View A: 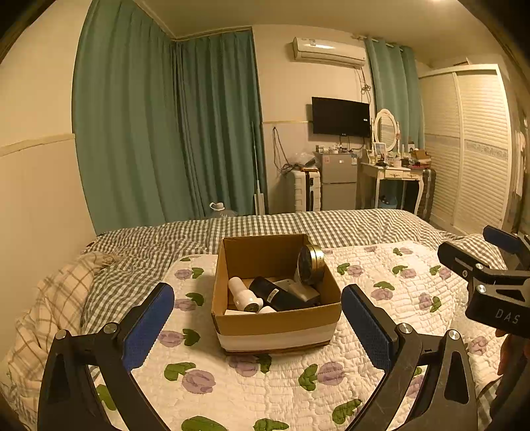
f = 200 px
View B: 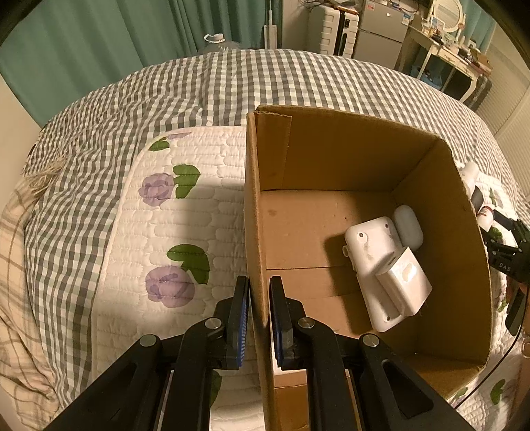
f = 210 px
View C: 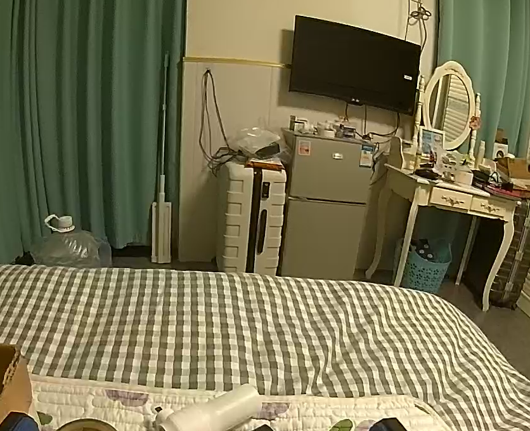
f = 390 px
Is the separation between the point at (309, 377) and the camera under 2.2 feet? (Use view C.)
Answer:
yes
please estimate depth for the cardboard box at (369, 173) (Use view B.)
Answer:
Somewhere near 0.6 feet.
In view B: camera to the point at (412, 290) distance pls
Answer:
That's 0.5 feet.
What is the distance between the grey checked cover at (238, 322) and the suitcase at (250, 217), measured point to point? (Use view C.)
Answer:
roughly 4.9 feet
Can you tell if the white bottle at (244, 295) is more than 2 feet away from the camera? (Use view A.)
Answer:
no
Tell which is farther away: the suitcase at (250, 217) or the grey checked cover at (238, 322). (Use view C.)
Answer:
The suitcase sits farther back.
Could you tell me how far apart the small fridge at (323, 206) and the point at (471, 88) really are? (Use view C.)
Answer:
It comes to 4.3 feet.
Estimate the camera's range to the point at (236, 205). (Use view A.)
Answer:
About 8.6 feet.
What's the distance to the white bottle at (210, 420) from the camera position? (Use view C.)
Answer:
I'd say 1.0 feet.
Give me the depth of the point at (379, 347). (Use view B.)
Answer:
About 0.2 feet.
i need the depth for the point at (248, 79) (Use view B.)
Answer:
That's 1.0 feet.
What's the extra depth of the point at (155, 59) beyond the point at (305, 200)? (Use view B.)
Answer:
Just about 3.1 feet.
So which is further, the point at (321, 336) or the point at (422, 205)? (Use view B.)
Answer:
The point at (422, 205) is further.
